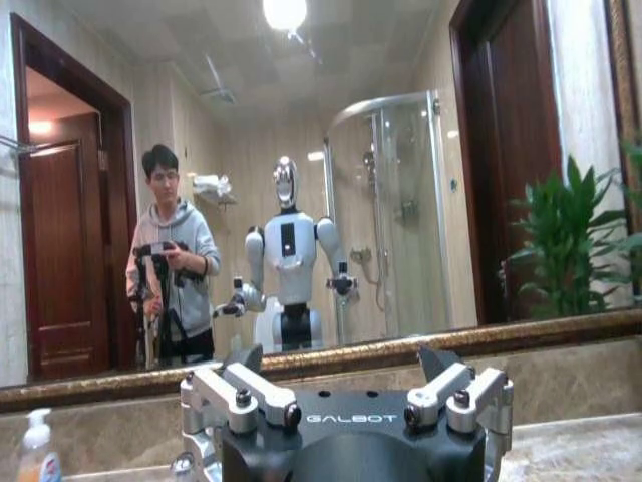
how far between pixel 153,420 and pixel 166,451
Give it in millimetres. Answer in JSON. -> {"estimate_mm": 46}
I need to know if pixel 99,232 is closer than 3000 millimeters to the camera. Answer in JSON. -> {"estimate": true}
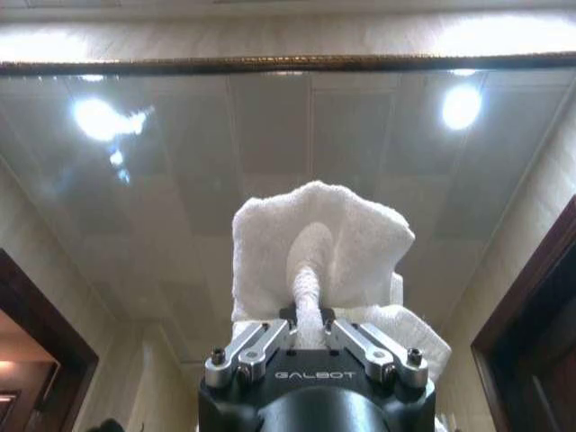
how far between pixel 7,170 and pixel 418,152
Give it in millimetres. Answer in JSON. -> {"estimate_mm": 1601}
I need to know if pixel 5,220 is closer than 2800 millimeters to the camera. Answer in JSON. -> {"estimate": true}
